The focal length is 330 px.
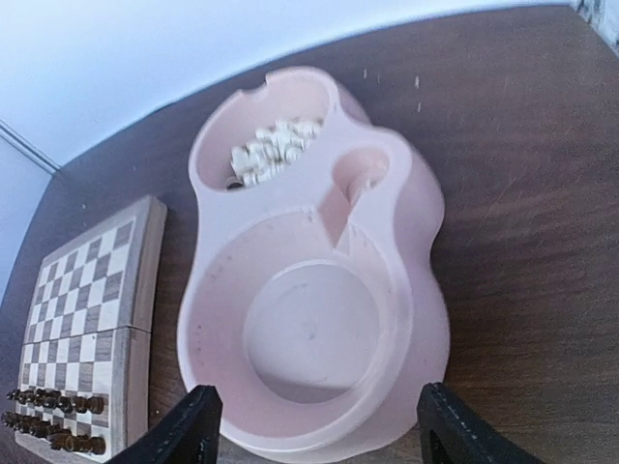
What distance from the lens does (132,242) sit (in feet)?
0.945

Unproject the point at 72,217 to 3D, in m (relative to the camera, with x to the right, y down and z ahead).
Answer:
(-0.421, -0.020, 0.463)

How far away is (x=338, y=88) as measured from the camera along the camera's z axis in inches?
8.83

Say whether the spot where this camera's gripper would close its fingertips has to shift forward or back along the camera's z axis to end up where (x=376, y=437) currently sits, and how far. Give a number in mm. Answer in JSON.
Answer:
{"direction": "forward", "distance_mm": 37}

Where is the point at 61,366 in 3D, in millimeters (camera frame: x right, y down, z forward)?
(-271, 147, 257)

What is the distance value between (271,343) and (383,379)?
0.092 m

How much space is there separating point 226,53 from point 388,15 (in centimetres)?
23.7

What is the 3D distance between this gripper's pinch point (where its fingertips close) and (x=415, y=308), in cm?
6.2

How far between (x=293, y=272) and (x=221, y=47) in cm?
38.2

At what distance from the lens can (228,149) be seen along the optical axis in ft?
0.874

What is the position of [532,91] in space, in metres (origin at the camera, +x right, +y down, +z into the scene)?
(0.179, -0.113, 0.212)

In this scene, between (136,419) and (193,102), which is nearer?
(136,419)

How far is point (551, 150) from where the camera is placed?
184 millimetres

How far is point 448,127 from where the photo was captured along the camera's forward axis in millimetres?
230

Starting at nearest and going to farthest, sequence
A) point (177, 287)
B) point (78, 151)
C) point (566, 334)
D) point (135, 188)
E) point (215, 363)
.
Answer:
1. point (566, 334)
2. point (215, 363)
3. point (177, 287)
4. point (135, 188)
5. point (78, 151)

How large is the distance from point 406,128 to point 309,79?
0.282 feet

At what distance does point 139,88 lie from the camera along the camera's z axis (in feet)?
1.605

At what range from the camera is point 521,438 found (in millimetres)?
121

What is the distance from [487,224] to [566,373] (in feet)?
0.332

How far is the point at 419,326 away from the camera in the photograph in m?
0.133

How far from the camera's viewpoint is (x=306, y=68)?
13.85 inches

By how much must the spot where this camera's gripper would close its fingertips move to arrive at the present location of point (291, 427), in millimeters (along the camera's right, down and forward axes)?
(-13, 41, 47)

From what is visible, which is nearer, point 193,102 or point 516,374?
point 516,374

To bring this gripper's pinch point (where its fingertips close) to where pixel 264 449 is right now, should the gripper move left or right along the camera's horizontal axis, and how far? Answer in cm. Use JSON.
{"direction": "left", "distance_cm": 2.4}

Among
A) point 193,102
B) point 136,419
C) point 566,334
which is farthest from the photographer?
point 193,102

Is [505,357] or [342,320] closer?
[505,357]

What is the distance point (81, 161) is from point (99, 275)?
0.444 m
